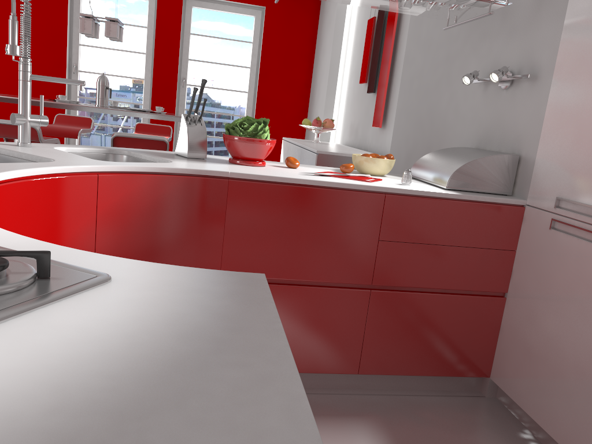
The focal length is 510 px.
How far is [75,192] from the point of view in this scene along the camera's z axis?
1.56m

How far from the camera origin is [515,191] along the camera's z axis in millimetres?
2154

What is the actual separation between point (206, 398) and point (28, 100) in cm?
180

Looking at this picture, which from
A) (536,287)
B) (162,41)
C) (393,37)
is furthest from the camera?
(162,41)

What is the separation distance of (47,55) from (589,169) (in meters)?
6.13

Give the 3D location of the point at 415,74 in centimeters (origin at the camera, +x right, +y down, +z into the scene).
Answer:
(77, -95, 330)

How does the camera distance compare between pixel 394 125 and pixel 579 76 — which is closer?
pixel 579 76

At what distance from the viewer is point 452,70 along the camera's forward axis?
2800 mm

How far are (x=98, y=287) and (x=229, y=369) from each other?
232 mm

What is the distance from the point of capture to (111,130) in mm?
6496

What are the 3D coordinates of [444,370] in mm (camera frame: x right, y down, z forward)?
(634, 632, 2185)

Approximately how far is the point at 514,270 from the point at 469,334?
0.33 metres

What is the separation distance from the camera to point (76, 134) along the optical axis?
5.06 m

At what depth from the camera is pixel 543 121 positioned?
79.4 inches

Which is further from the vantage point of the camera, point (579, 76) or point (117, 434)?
point (579, 76)

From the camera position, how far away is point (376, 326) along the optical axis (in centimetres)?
209

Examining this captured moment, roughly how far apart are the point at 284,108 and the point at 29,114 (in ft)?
16.4

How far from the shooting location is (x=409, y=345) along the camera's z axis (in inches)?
83.9

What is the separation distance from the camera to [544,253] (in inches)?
76.7

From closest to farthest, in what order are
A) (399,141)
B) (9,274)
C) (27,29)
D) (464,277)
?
(9,274)
(27,29)
(464,277)
(399,141)

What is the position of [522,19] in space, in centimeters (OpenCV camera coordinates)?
(98, -87, 220)

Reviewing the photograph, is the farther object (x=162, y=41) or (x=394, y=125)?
(x=162, y=41)

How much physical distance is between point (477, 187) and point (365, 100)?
3084mm
